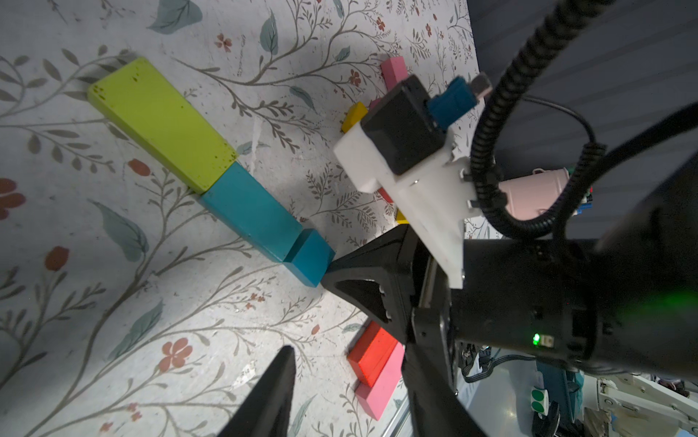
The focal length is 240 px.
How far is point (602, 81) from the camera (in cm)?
44.3
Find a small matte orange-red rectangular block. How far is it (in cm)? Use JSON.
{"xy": [372, 351], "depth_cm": 21.4}
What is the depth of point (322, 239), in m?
0.18
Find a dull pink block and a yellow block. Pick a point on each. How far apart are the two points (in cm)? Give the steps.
Dull pink block: pixel (374, 396), depth ≈ 21.4 cm
Yellow block: pixel (134, 96), depth ≈ 11.5 cm
Difference across the image ≈ 23.5 cm
Depth difference = 21.4 − 11.5 = 9.9 cm
Straight-line distance = √(difference across the image² + depth difference²) = √(23.5² + 9.9²) = 25.5 cm
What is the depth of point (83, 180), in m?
0.11
